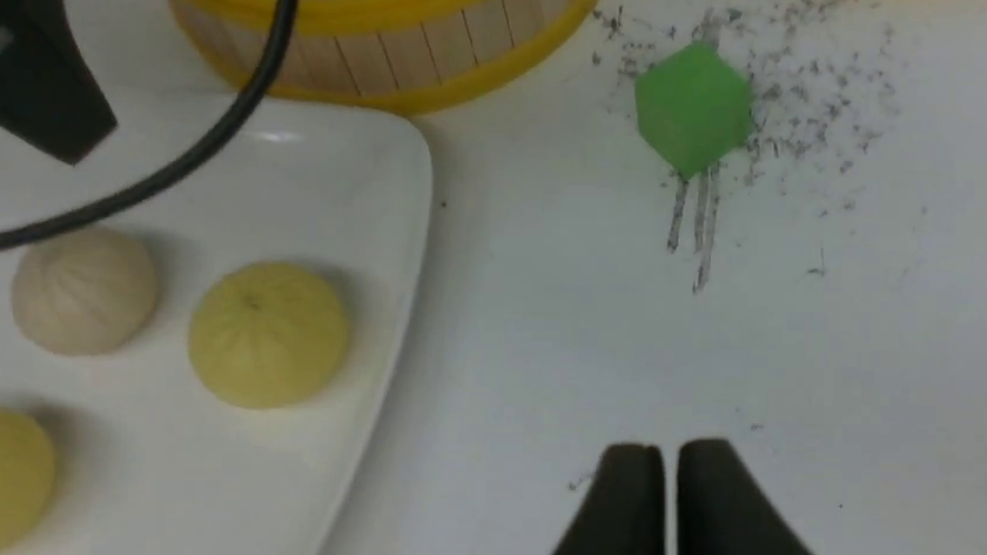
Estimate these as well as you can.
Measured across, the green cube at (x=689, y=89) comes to 4.8 centimetres.
